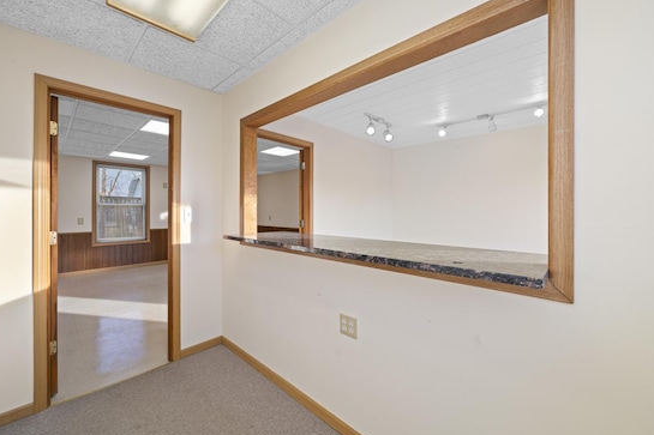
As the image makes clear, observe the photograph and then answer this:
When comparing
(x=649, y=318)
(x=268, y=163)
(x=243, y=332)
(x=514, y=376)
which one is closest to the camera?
(x=649, y=318)

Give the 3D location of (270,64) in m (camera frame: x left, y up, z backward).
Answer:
(0.42, 1.16, -2.17)

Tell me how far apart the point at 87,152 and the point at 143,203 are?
170 centimetres

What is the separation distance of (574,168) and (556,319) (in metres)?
0.49

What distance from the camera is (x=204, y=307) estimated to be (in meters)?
2.72

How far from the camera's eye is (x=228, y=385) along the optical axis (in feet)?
7.09

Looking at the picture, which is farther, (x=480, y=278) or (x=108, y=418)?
(x=108, y=418)

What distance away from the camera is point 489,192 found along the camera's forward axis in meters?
3.86

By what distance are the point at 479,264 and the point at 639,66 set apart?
72 centimetres

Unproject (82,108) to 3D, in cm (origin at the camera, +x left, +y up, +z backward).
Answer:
(261, 117, -314)

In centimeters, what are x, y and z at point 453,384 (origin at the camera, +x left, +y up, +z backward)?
(-53, -70, -120)

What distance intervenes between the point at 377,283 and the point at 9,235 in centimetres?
224

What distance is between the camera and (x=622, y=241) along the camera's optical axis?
807mm

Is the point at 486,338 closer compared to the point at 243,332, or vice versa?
the point at 486,338

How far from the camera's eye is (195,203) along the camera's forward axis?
103 inches

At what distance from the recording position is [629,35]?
0.79m

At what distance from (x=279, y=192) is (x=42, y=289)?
5.94 metres

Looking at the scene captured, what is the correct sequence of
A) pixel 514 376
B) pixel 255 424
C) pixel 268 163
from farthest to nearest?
pixel 268 163 > pixel 255 424 > pixel 514 376

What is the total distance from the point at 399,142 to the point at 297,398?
3582mm

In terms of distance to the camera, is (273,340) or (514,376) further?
(273,340)

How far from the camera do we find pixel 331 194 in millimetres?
3621

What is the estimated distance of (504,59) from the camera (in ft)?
6.36

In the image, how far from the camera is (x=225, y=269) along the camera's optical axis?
9.11ft
